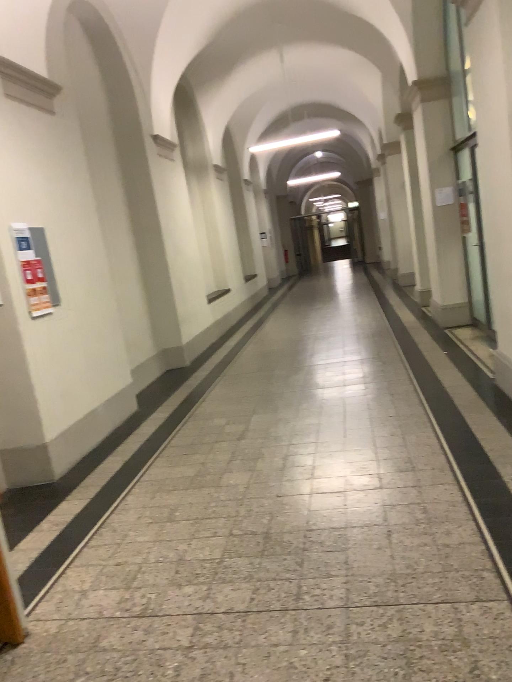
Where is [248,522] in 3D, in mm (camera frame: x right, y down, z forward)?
(-37, 1017, 3049)

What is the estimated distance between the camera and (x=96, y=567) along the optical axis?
282cm

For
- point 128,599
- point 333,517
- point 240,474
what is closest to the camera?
point 128,599

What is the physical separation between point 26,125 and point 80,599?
3318 millimetres

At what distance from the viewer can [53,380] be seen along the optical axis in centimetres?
423

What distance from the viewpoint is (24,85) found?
4223 mm

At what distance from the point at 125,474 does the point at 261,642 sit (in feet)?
6.96

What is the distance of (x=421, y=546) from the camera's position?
2.56 meters

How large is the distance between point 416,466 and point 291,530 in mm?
948

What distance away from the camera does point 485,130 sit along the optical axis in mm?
4211

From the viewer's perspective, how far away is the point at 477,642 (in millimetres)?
1951

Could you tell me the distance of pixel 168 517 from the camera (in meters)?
3.25

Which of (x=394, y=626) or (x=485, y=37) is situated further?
(x=485, y=37)

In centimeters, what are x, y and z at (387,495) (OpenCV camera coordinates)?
(72, 89, 309)

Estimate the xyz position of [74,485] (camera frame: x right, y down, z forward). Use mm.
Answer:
(-1263, 1063, 3969)

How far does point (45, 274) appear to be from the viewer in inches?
166

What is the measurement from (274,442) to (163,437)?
1.06 meters

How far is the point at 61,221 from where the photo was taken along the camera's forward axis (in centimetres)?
457

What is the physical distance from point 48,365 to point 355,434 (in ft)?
7.56

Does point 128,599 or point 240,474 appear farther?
point 240,474

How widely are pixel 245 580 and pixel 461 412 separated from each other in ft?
6.73

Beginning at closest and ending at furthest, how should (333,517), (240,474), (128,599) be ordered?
1. (128,599)
2. (333,517)
3. (240,474)
